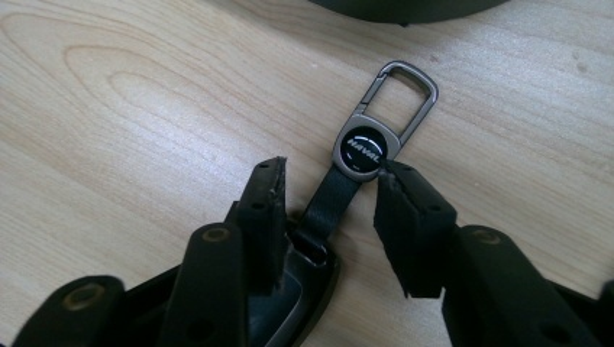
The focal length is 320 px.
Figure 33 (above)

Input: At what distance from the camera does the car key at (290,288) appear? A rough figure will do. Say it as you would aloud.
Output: ten centimetres
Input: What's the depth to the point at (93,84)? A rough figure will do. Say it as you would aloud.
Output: twelve centimetres
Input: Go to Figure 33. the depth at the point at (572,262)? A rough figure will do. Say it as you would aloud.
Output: eleven centimetres
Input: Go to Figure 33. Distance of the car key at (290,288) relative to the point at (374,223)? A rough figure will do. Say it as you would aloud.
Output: four centimetres
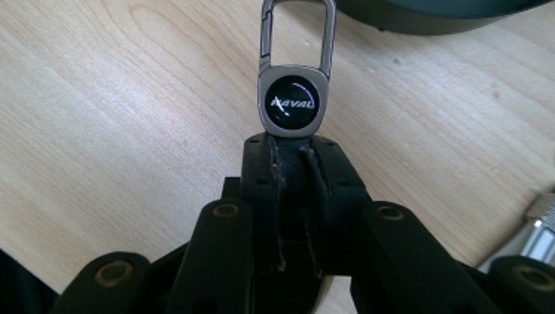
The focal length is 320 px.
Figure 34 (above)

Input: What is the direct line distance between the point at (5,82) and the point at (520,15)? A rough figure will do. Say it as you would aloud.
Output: twenty-four centimetres
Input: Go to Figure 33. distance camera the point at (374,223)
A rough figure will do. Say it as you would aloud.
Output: twelve centimetres
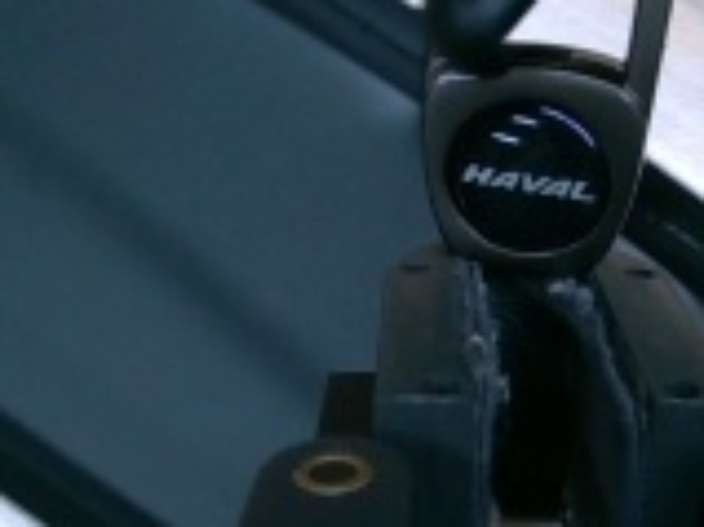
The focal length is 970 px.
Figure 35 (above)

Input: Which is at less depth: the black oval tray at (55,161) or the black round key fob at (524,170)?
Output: the black round key fob
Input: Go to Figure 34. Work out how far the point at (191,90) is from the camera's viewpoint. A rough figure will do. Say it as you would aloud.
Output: fifteen centimetres
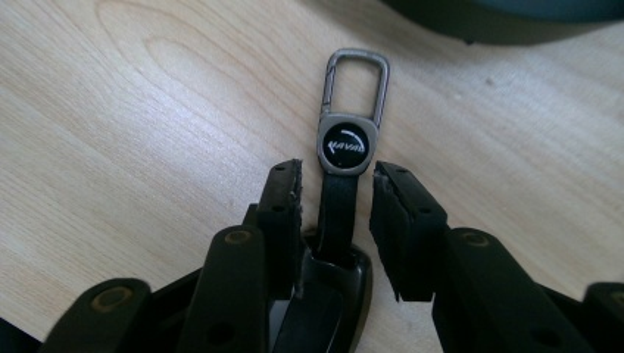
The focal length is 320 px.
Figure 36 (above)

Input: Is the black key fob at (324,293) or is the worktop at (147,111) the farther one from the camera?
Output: the worktop
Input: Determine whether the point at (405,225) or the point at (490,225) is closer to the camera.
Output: the point at (405,225)
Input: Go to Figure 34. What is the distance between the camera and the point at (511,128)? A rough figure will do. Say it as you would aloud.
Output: fifteen centimetres
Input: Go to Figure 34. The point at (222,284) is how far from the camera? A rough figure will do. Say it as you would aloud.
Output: five centimetres
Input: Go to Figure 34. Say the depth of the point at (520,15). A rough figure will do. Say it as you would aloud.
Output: fourteen centimetres
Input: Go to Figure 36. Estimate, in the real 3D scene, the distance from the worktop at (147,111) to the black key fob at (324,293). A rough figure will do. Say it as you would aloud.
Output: nine centimetres
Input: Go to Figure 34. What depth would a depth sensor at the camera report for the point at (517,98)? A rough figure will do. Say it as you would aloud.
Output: fifteen centimetres
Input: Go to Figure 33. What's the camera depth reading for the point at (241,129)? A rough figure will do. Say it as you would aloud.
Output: twelve centimetres
